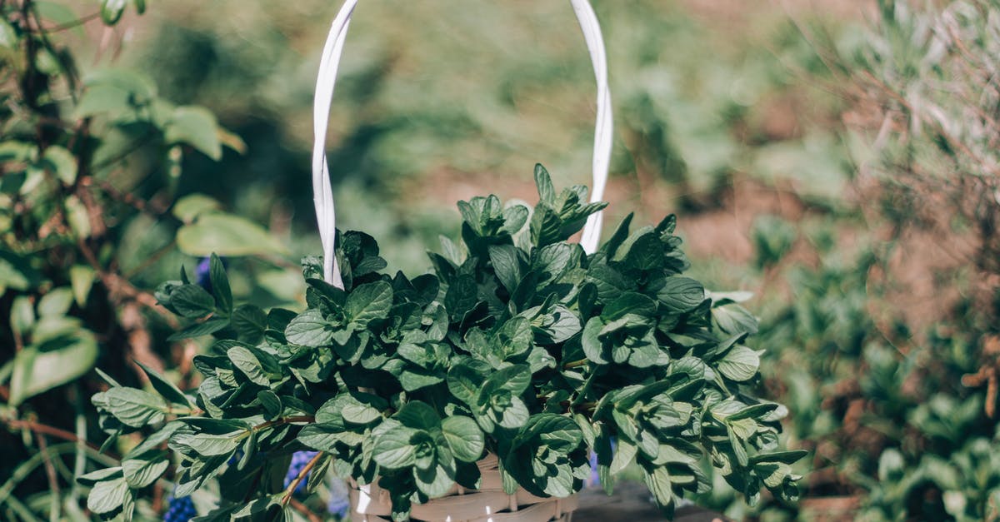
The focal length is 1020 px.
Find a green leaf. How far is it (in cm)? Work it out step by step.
Position in the image: (226, 237)
Endpoints: (177, 233), (287, 249)
Apparent size = √((287 - 177)² + (249 - 233)²) = 111 px
True size ≈ 8.7 cm
Distance = focal length × true size / apparent size = 1020 × 8.7 / 111 = 79.9 cm
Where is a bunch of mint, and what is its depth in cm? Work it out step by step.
Position in the image: (463, 375)
Endpoints: (98, 405), (753, 350)
Apparent size = √((753 - 98)² + (405 - 350)²) = 657 px
True size ≈ 37.3 cm
Distance = focal length × true size / apparent size = 1020 × 37.3 / 657 = 57.9 cm
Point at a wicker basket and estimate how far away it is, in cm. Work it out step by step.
Position in the image: (467, 503)
Endpoints: (351, 503), (575, 503)
Apparent size = 575 - 351 = 224 px
True size ≈ 12.9 cm
Distance = focal length × true size / apparent size = 1020 × 12.9 / 224 = 58.7 cm
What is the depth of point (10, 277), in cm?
75.8
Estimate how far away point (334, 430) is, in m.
0.56
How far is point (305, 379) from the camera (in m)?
0.58
